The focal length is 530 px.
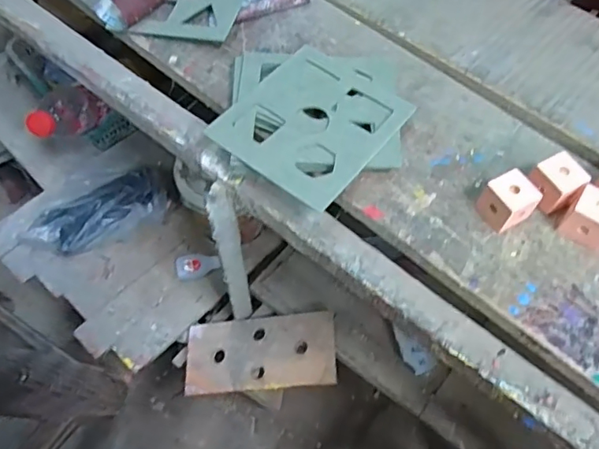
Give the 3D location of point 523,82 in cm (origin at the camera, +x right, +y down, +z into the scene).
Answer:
(21.0, -13.3, 48.8)

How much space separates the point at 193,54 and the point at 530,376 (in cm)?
40.1

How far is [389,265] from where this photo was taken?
0.42 m

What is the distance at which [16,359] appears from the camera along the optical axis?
26.36 inches

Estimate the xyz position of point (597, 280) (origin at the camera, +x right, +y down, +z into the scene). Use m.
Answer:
(0.223, 0.042, 0.387)

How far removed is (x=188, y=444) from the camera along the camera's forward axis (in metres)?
0.92

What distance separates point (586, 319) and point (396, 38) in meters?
0.31

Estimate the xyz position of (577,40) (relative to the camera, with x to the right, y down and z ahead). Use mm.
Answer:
(283, -187, 526)

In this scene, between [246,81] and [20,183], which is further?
[20,183]

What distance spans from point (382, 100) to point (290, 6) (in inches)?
6.16

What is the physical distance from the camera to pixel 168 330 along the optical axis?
28.17 inches

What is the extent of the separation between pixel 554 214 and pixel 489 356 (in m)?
0.13

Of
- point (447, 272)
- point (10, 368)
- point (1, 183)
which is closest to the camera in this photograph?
point (447, 272)

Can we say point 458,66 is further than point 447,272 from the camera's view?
Yes

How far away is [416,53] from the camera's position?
20.09 inches

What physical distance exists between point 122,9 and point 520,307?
434 millimetres

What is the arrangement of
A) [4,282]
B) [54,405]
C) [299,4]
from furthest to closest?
[4,282]
[54,405]
[299,4]

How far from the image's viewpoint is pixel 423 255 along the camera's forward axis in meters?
0.40

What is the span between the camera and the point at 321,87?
45.9 centimetres

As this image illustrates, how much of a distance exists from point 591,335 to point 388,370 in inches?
12.64

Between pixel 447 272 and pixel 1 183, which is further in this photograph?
pixel 1 183

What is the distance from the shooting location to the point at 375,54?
51.2 centimetres

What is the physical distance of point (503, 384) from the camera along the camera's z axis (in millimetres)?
373
